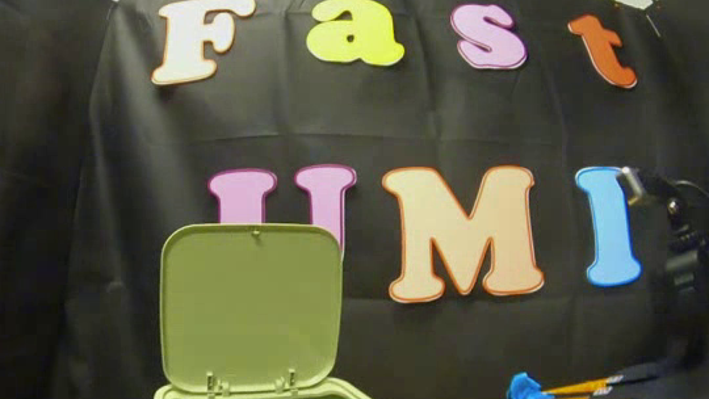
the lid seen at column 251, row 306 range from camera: 14.9 inches
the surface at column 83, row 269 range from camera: 29.6 inches
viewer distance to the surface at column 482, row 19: 36.3 inches
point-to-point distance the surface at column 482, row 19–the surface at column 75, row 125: 39.8 inches
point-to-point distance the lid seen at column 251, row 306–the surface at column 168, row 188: 22.4 inches
